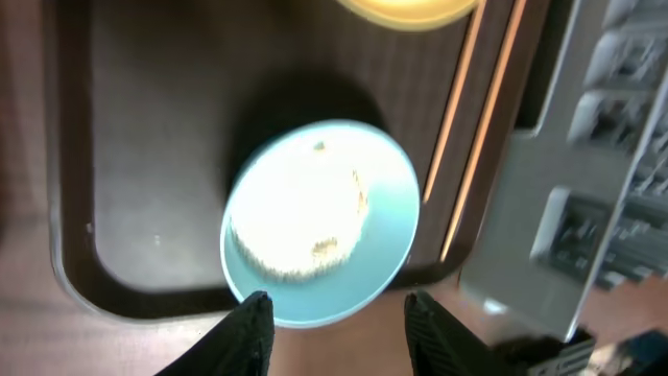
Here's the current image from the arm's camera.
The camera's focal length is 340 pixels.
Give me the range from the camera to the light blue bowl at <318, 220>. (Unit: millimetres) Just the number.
219
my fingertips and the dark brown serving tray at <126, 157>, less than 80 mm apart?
no
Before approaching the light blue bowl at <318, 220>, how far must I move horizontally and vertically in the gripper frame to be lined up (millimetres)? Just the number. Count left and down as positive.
[+11, +43]
